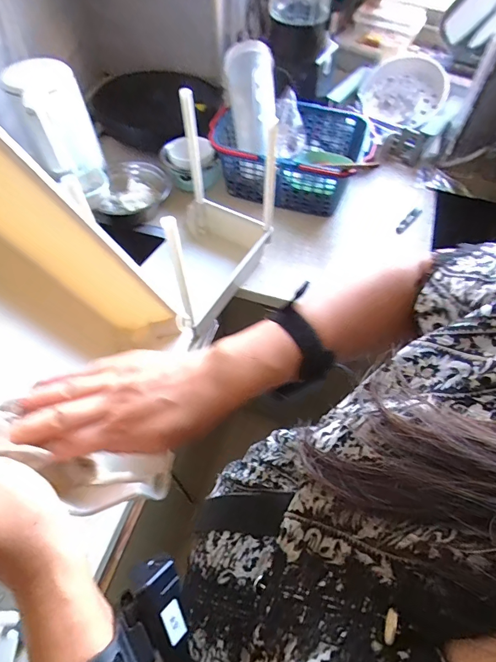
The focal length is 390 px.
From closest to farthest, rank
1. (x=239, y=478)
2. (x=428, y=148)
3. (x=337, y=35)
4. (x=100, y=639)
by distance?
(x=100, y=639), (x=239, y=478), (x=428, y=148), (x=337, y=35)

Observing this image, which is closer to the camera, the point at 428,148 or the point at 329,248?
the point at 329,248

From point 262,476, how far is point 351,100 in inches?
43.38

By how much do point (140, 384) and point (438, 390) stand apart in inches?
8.32

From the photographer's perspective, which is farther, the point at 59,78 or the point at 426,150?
the point at 426,150

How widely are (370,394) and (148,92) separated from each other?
1069mm

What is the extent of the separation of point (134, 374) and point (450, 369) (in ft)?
0.745

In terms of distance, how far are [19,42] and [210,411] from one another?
1.079 metres

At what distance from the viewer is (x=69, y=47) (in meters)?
1.045

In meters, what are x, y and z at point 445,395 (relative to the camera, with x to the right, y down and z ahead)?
(0.111, 0.036, 0.217)

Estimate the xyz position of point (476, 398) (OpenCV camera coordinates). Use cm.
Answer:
(12.1, 3.6, 20.5)

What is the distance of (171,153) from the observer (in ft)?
3.055

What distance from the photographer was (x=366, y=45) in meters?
1.164

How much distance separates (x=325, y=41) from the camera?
0.954m

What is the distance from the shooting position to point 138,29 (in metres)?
1.045

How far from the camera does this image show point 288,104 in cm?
93.4

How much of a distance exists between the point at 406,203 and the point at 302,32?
0.465m

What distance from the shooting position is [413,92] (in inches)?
42.28

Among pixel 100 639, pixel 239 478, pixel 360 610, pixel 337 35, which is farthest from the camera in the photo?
pixel 337 35

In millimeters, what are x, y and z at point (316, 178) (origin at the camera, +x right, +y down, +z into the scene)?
(148, -329, 837)

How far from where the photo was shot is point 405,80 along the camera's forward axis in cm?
107.2

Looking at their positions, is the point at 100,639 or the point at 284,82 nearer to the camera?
the point at 100,639

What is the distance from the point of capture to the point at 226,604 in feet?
0.996
